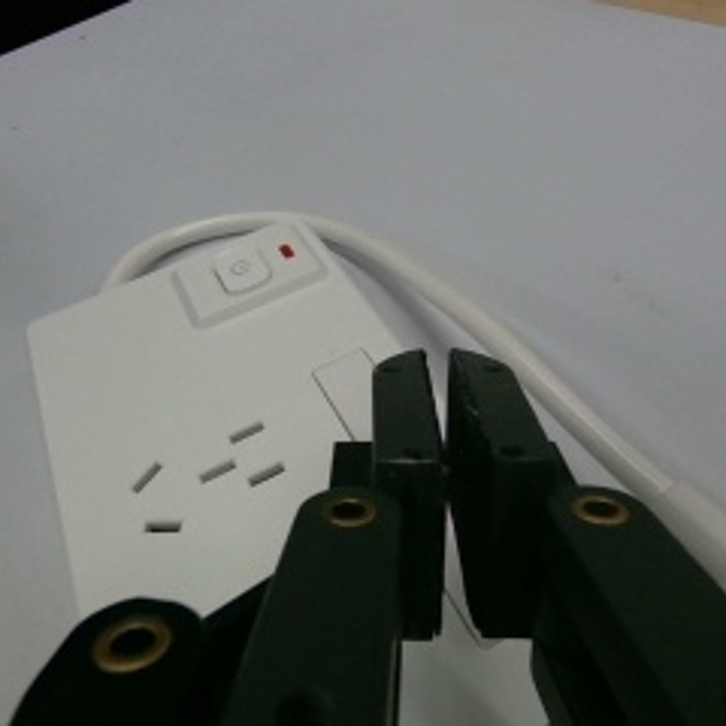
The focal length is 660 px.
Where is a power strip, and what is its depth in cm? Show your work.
Position in the image: (204, 367)
Endpoints: (59, 494), (397, 346)
Span in pixels = √((397 - 59)² + (494 - 346)²) = 369 px
Real span ≈ 8.1 cm
Distance = focal length · real span / span in pixels = 660 · 8.1 / 369 = 14.5 cm
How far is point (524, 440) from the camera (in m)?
0.075
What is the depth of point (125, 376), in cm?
16.1
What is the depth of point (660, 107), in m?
0.259
